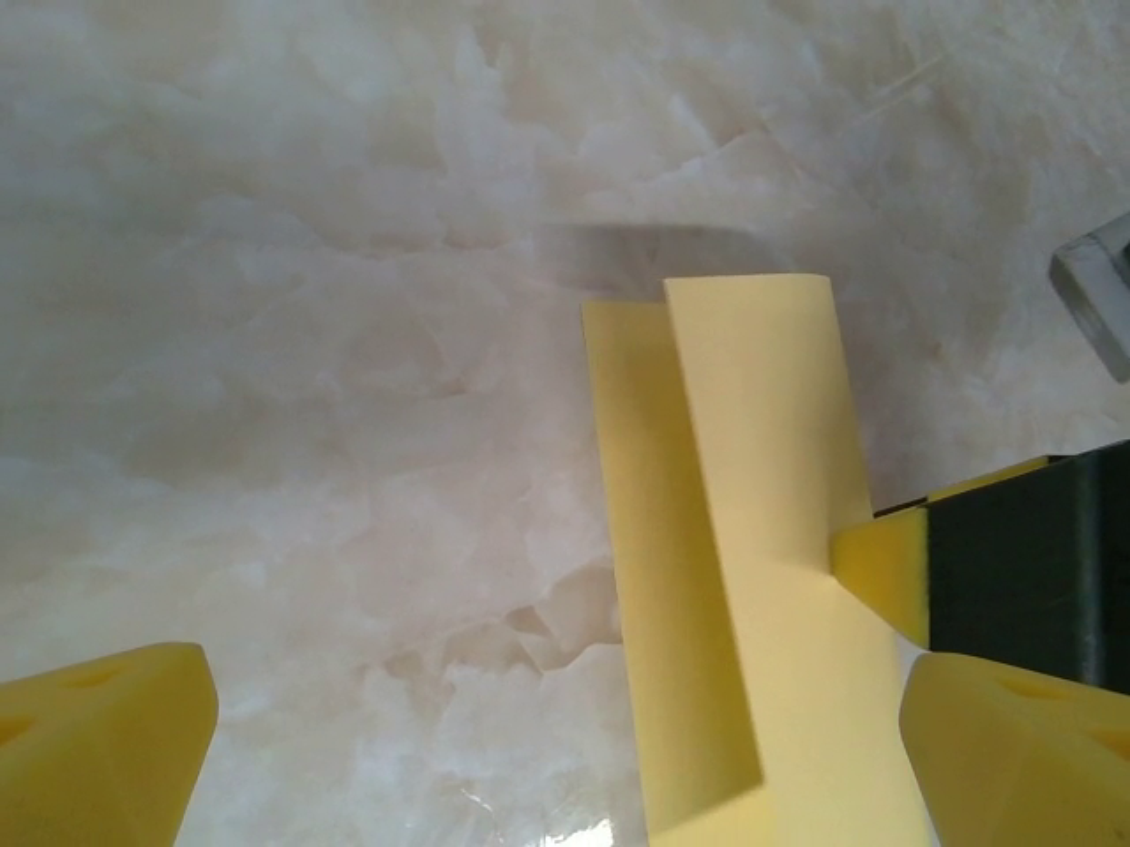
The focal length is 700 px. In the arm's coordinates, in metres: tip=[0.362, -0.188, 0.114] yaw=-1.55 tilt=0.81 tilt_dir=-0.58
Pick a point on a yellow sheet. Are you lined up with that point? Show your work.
Yellow sheet: at (763, 674)
Where the gripper would land, going straight down: (358, 623)
Error right in the picture: about 0.100 m
Error up in the picture: about -0.015 m
Picture right, in the arm's axes = (cos(yaw), sin(yaw)) = (cos(-1.55), sin(-1.55)) = (0.021, -1.000)
Picture up, in the arm's axes = (-sin(yaw), cos(yaw)) = (1.000, 0.021)
Move = error right * picture right + error up * picture up = 0.100 * (0.021, -1.000) + (-0.015) * (1.000, 0.021) = (-0.013, -0.100) m
Target = tip + move = (0.362, -0.188) + (-0.013, -0.100) = (0.349, -0.288) m
Distance to move = sqrt((-0.013)^2 + (-0.100)^2) = 0.101 m
Lined up (within 0.02 m)? 0.101 >= 0.02, so no
